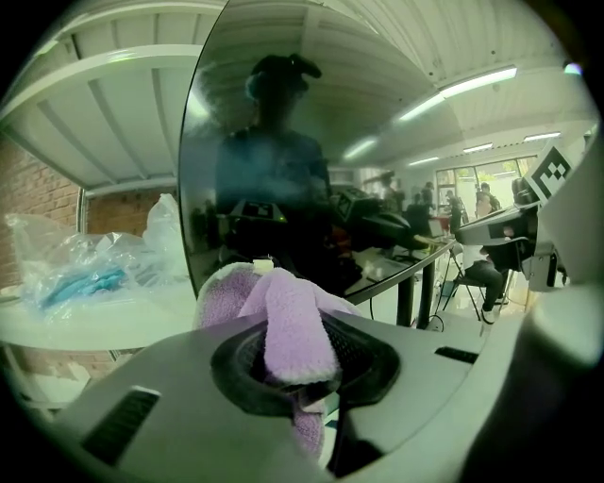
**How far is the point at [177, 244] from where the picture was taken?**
20.2 centimetres

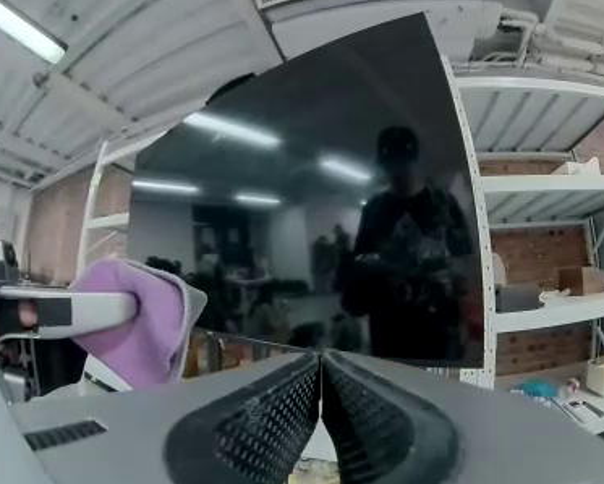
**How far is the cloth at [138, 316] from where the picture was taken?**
17.4 centimetres

